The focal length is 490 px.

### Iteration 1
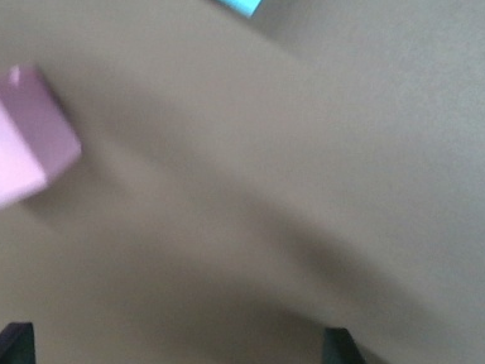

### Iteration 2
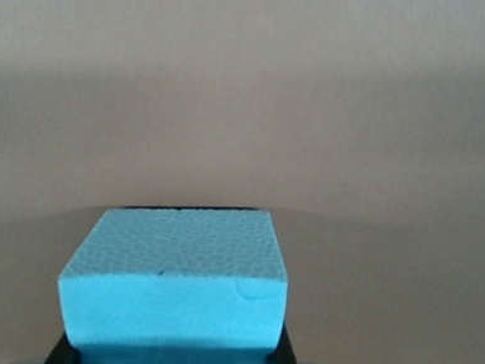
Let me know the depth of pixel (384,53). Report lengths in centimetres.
about 16.9 centimeters
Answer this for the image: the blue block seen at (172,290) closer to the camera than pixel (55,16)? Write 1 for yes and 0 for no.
1
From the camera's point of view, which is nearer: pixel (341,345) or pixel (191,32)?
pixel (191,32)
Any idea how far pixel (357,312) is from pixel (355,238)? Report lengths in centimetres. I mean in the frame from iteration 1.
about 5.7 centimeters
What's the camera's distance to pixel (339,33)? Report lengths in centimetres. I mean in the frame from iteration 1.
about 28.1 centimeters
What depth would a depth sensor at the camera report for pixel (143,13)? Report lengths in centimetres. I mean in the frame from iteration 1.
about 27.8 centimeters
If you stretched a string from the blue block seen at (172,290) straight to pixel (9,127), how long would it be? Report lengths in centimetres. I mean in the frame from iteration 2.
about 9.5 centimeters
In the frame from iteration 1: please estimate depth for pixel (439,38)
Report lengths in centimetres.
about 28.1 centimeters
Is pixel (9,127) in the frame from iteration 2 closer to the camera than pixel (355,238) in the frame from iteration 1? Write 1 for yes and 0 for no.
1
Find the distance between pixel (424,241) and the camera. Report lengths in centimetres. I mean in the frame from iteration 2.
about 19.1 centimeters
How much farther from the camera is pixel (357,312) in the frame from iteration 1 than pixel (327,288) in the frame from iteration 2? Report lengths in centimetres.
14.9 centimeters
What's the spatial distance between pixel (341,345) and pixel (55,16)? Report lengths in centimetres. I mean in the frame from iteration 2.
about 16.6 centimeters
